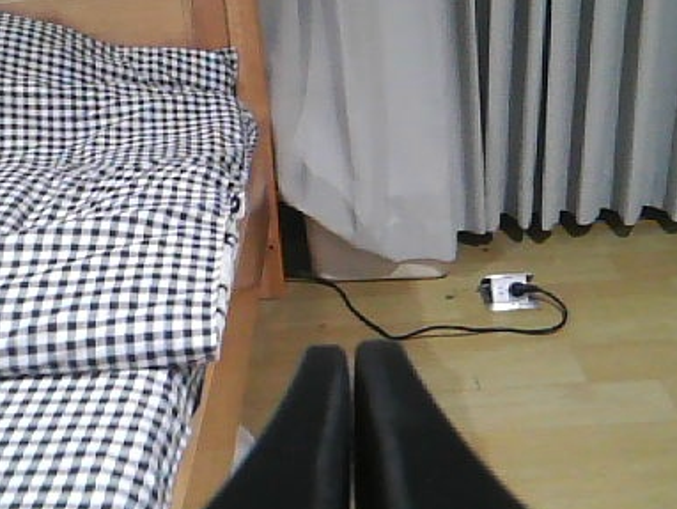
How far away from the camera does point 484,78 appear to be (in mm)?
1996

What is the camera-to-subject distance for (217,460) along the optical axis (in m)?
1.101

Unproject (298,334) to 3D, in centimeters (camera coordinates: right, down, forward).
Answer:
(-8.3, 16.7, 187.0)

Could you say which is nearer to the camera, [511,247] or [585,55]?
[585,55]

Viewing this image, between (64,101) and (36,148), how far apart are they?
0.363ft

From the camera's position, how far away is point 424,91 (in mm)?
1867

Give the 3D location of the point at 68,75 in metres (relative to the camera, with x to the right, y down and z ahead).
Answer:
(-0.492, -0.327, 1.596)

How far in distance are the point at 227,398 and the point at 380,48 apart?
931mm

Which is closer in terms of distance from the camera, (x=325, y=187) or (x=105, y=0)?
(x=105, y=0)

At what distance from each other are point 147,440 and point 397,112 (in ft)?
3.838

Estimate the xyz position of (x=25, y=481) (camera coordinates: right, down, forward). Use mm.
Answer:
(-275, 199, 804)

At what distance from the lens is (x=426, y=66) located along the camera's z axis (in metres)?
1.849

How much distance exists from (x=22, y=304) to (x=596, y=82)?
1.474 metres

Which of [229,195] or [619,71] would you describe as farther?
[619,71]

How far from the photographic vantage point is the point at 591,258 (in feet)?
6.890

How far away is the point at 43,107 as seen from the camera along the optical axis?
1.538 meters

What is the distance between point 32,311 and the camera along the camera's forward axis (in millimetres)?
952

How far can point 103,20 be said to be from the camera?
172.3cm

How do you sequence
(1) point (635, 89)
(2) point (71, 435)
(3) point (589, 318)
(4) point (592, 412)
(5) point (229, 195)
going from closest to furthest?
(2) point (71, 435) < (5) point (229, 195) < (4) point (592, 412) < (3) point (589, 318) < (1) point (635, 89)

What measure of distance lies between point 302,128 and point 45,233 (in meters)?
0.914

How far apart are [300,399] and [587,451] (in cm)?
150.5

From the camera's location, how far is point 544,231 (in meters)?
2.154

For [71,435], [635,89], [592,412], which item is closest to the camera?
[71,435]
